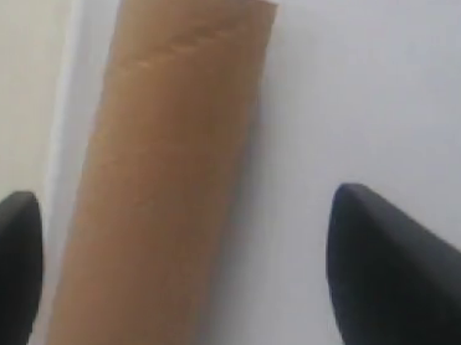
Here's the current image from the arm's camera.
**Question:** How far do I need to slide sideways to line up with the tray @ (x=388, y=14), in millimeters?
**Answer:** Right by 64 millimeters

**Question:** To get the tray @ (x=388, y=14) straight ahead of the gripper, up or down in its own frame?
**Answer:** Up

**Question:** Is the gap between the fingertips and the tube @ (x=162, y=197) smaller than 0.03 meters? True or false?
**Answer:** False

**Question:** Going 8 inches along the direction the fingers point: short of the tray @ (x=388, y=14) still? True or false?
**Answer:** False

